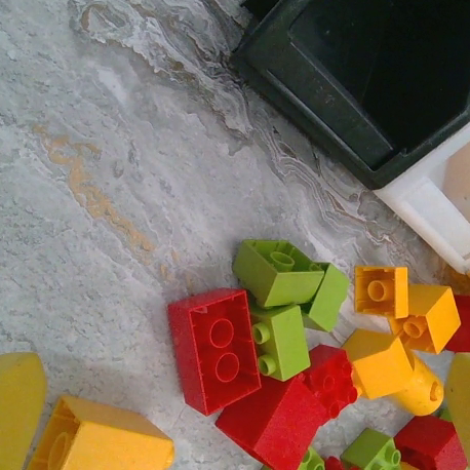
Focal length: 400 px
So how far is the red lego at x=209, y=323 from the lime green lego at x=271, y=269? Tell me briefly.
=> Around 37 millimetres.
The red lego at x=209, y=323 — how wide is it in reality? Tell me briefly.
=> Around 36 millimetres across.
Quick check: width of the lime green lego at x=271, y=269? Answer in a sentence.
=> It's about 45 millimetres across.
